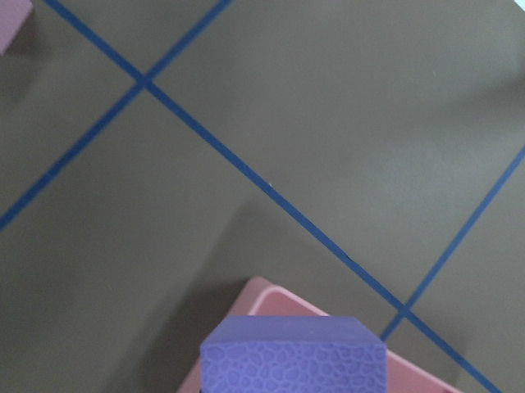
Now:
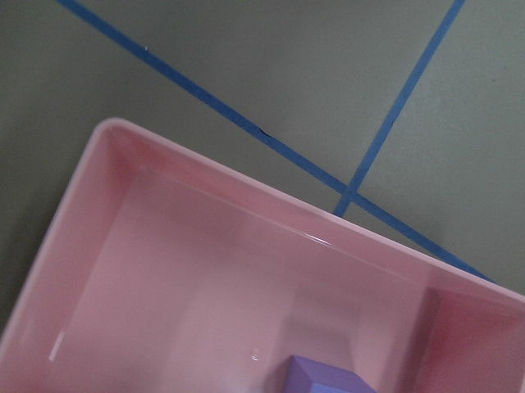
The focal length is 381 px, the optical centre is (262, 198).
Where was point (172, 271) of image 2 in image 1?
hidden
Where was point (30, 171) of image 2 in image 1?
[171, 272]
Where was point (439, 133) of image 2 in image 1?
[477, 269]
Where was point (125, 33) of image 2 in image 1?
[255, 168]
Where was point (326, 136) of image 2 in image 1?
[394, 264]
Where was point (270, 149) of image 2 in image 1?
[351, 271]
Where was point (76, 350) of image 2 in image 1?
out of view
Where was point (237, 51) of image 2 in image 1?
[338, 190]
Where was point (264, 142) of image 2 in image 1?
[347, 264]
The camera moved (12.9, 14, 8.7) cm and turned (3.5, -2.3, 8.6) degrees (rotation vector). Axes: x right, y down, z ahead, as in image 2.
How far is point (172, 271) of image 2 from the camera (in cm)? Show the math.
Match in image 1: hidden, so can't triangulate
Depth by eye ≈ 32.7 cm
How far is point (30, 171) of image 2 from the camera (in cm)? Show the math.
Match in image 1: (171, 272)
Lens distortion: small
Without the rotation = (171, 272) rotated by (-3.5, 2.3, -8.6) degrees = (200, 307)
Parallax in x = 200 − 30 = 170 px
Pixels from centre = 200 − 262 = -62 px
Depth = (focal length × move right − pixels from centre × move ahead) ÷ parallax = (381 × 12.9 − (-62) × 8.7) ÷ 170 = (4914.9 − (-539.4)) ÷ 170 = 5454.3 ÷ 170 = 32.1 cm
